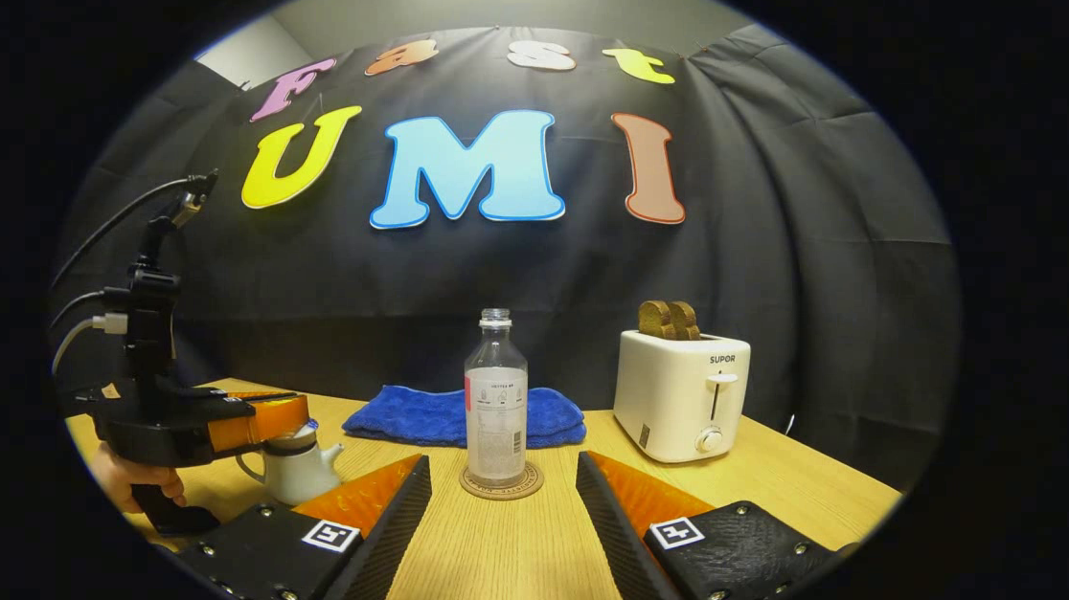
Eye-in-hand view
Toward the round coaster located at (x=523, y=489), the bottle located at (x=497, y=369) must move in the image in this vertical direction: down.
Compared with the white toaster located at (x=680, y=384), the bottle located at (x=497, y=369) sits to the left in the photo.
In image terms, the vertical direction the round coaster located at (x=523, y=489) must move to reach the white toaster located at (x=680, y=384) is up.
